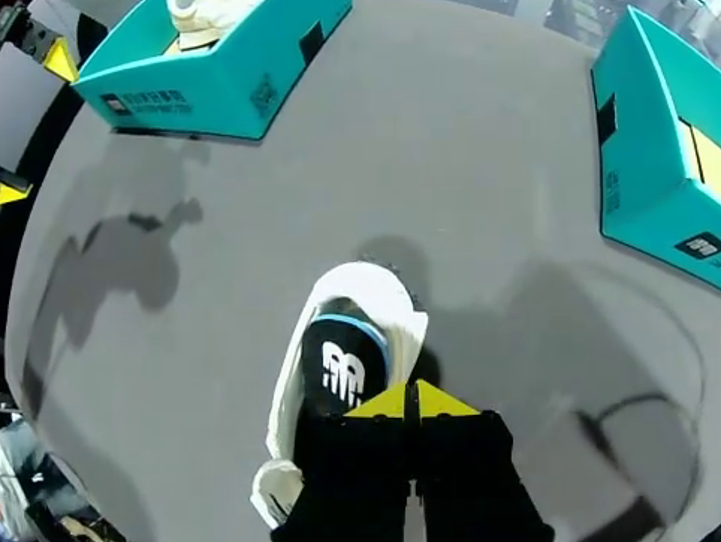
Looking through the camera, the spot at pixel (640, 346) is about 23.4 cm away.
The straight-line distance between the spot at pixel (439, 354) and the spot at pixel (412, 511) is 16.0 cm.
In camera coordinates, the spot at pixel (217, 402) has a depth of 27.9 cm.
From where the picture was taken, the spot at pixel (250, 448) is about 26.5 cm away.
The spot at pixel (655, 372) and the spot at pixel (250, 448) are 44.2 cm apart.
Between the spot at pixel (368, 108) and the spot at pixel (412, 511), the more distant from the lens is the spot at pixel (368, 108).
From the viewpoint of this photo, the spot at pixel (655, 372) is 22.4 cm away.
